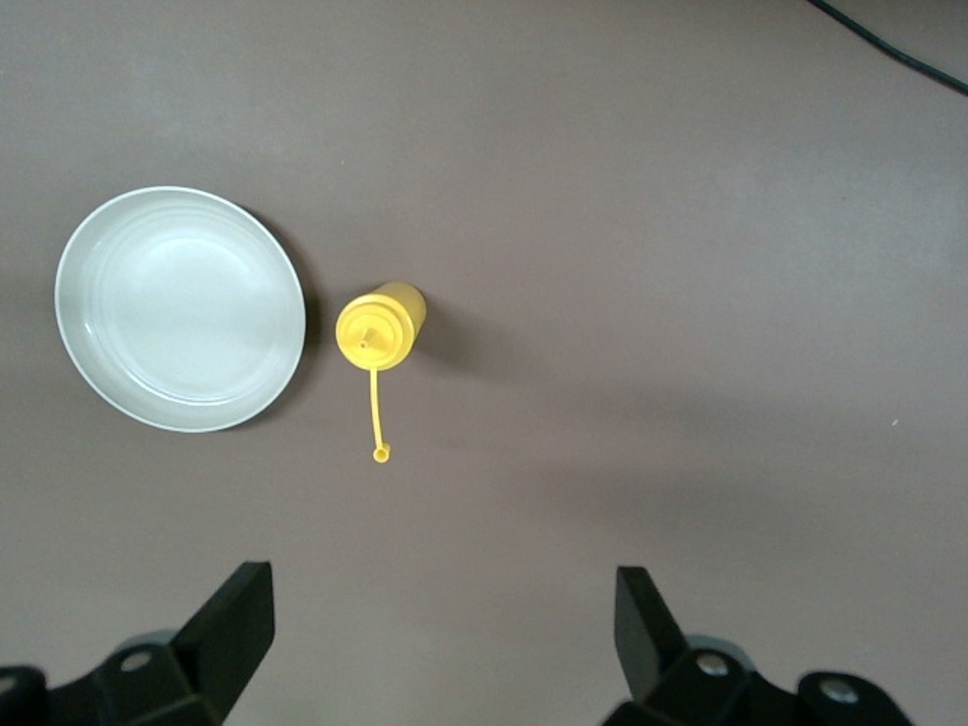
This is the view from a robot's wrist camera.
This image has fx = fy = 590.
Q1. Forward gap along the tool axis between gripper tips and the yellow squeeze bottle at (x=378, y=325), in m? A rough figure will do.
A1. 0.19 meters.

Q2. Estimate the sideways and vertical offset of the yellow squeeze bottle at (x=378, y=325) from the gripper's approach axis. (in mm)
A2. Left by 52 millimeters, up by 61 millimeters.

